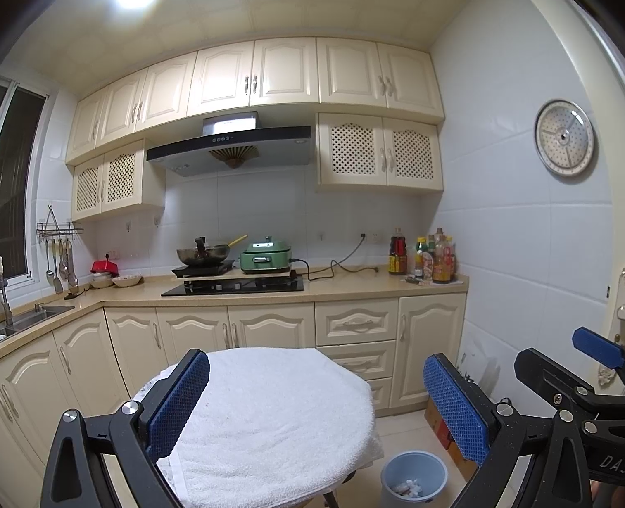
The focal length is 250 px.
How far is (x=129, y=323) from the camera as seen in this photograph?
4.093ft

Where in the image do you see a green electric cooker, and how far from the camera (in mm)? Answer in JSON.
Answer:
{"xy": [267, 257], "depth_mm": 1397}

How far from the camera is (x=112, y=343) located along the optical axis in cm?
122.2

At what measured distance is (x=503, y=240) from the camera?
1011 mm

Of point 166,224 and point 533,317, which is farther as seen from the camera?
point 166,224

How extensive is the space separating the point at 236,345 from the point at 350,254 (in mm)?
1010

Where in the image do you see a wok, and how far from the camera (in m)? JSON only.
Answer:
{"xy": [203, 253], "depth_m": 1.422}

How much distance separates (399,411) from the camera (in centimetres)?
134.3

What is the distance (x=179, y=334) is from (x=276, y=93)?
1501 millimetres

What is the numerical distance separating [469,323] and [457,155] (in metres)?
0.992

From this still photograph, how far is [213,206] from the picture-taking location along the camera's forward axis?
5.962 ft

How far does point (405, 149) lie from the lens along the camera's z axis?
1531 mm

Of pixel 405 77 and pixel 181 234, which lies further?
pixel 181 234

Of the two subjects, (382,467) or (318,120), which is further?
(318,120)

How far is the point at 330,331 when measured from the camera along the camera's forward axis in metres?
1.312

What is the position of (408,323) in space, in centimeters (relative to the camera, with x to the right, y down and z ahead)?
(51.5, 36.7, 131.8)

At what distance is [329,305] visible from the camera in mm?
1299

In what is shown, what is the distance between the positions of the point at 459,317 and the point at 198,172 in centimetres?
199.0

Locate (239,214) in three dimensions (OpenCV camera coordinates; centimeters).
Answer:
(-52.1, -28.6, 183.1)
